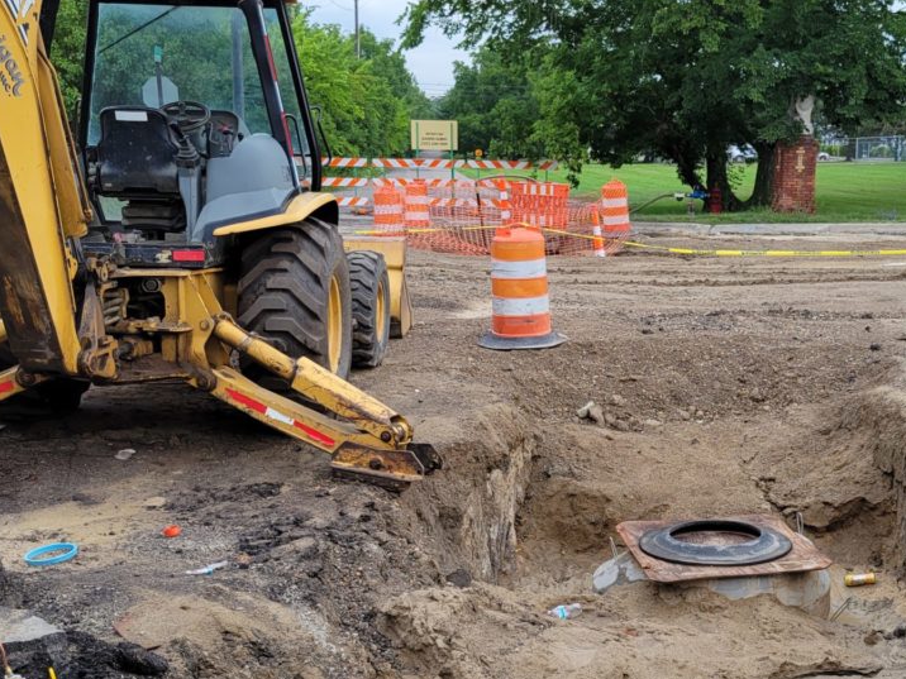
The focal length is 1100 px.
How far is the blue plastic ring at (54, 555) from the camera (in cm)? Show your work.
Edge pixels: (23, 560), (78, 548)
True span ≈ 24.5 cm
Apparent span = √((78 - 23)² + (560 - 548)²) = 56 px
Depth = focal length · true span / apparent span = 1100 · 24.5 / 56 = 481.2 cm
